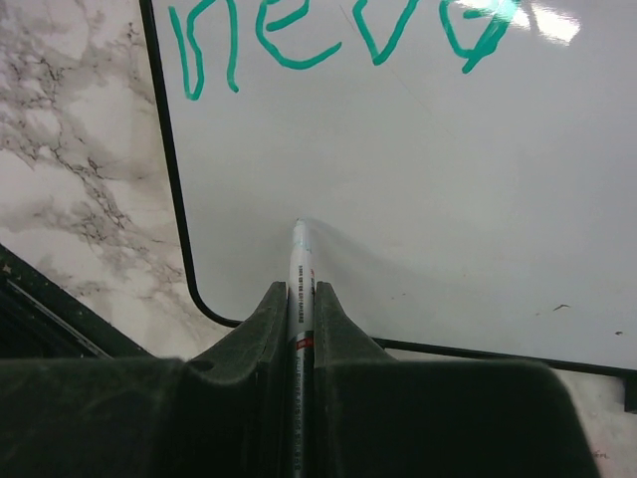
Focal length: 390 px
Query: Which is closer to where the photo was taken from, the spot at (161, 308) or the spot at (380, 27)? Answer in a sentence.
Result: I'd say the spot at (380, 27).
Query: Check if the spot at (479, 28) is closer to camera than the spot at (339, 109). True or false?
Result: true
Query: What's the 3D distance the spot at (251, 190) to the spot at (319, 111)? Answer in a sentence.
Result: My estimate is 5 centimeters.
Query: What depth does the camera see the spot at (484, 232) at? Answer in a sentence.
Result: That's 19 centimeters.
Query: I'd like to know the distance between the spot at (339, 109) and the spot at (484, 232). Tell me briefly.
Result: 9 centimeters
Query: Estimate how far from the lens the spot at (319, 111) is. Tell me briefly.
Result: 17 centimeters.
